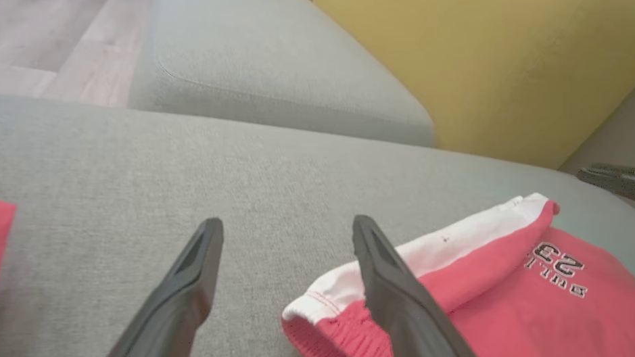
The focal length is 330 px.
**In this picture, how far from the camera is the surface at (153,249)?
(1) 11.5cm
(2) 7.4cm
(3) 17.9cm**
3

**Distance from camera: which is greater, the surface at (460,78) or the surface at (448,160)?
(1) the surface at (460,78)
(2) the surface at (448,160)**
1

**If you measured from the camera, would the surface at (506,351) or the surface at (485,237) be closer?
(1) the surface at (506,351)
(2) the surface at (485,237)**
1

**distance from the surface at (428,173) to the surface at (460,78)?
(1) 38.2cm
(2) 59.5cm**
1

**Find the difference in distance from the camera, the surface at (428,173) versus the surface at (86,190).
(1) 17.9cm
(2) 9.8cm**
1

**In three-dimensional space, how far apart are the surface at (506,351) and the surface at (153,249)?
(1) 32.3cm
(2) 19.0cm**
2

